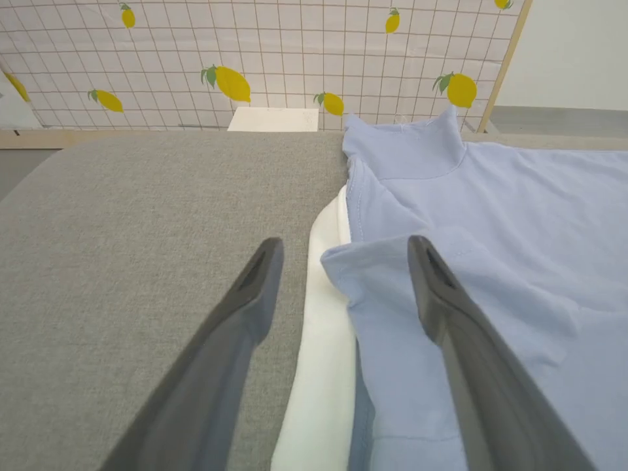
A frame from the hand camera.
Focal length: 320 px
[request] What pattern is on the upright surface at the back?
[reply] Yellow lemons over a tile-like grid
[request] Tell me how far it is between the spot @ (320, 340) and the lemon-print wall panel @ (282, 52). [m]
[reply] 0.708
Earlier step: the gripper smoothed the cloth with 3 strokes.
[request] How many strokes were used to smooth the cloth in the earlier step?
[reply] 3 strokes
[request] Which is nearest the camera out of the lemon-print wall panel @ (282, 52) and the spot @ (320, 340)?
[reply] spot @ (320, 340)
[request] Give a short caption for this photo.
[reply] Gripper reaching toward a light blue cloth
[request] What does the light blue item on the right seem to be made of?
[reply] Soft woven fabric
